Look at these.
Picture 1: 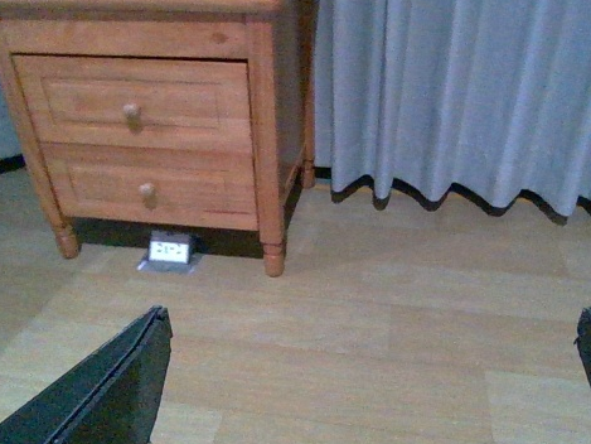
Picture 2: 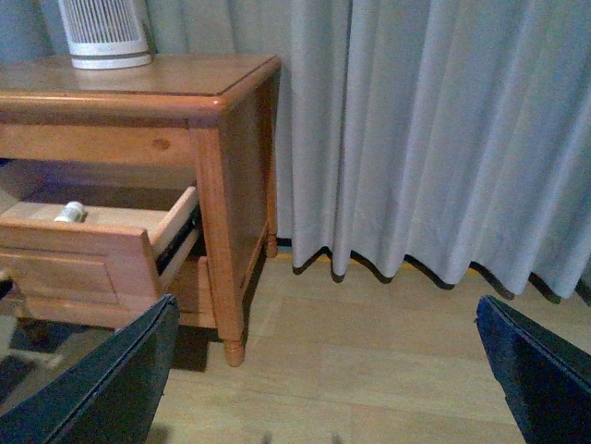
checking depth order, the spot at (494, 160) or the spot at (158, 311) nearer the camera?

The spot at (158, 311)

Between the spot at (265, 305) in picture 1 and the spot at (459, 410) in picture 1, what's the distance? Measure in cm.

37 cm

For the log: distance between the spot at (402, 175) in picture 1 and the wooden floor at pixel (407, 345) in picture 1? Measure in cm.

42 cm

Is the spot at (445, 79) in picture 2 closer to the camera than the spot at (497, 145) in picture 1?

Yes

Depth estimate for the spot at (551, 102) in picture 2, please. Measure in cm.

68 cm

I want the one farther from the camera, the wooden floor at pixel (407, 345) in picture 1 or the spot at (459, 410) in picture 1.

The wooden floor at pixel (407, 345) in picture 1

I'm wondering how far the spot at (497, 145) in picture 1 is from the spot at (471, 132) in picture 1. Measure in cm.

6 cm

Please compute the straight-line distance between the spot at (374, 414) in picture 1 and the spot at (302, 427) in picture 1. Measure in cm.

10 cm

